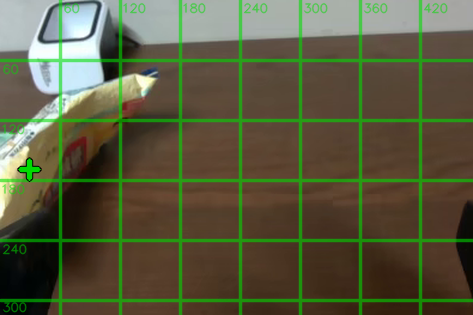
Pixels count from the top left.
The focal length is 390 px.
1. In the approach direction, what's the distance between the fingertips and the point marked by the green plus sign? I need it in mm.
140 mm or so.
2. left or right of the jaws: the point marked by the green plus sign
I'd say left.
